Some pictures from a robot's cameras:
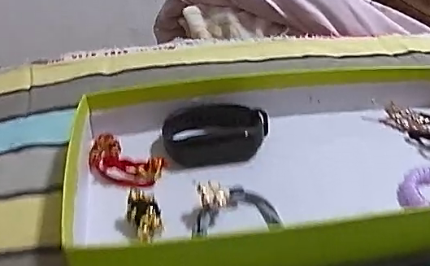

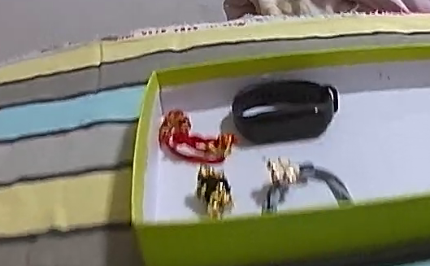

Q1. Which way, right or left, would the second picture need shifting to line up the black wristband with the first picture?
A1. Left

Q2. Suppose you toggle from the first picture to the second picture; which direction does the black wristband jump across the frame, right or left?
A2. Right

